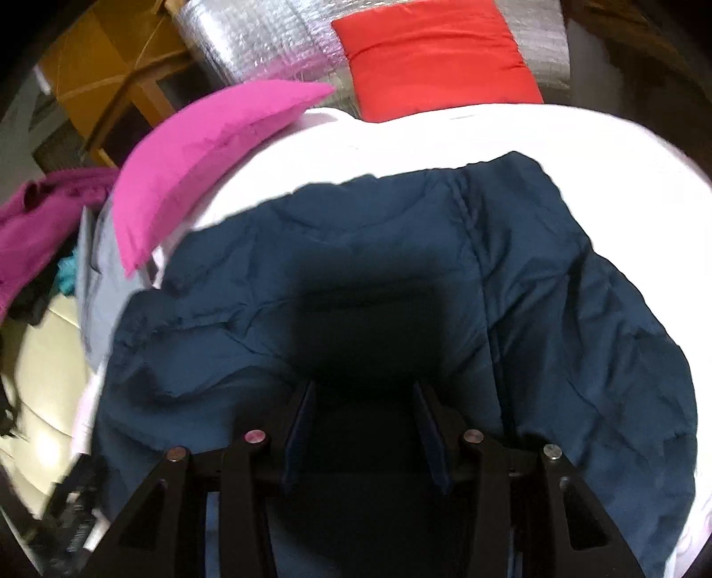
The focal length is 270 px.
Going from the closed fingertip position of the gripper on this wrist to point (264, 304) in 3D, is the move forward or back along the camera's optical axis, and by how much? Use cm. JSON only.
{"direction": "forward", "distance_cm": 2.5}

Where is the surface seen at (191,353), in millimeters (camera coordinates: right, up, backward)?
(-109, -26, -151)

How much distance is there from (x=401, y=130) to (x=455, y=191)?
0.878 feet

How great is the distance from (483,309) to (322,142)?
13.45 inches

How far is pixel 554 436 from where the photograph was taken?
0.080 meters

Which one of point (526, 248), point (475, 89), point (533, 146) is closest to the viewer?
point (526, 248)

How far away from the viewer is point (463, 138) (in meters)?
0.273

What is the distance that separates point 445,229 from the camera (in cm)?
14.1

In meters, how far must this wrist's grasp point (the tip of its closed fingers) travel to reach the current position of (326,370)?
0.020

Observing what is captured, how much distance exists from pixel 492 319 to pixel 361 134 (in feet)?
1.193

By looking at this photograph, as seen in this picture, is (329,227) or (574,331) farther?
(329,227)

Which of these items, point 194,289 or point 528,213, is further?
point 194,289

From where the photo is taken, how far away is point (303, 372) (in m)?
0.135

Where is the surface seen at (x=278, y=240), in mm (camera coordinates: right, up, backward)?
(-51, 45, -160)

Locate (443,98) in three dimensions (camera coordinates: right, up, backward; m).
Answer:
(0.151, 0.392, -0.371)

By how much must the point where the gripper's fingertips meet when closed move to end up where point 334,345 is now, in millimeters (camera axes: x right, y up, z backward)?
(-14, 20, -3)

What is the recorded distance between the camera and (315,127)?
0.341 meters

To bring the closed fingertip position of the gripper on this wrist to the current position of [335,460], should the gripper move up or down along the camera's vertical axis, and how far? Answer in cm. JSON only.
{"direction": "down", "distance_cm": 2.7}

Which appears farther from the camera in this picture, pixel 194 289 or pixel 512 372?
pixel 194 289

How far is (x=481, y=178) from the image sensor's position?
5.69 inches

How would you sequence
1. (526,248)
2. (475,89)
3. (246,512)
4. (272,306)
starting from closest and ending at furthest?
(246,512) < (526,248) < (272,306) < (475,89)

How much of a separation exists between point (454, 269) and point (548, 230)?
0.198 ft

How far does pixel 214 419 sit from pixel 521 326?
15.7cm

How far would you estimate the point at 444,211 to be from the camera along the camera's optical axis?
147 mm

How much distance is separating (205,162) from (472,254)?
0.347 metres

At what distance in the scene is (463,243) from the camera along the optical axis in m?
0.136

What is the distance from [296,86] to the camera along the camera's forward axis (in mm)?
268
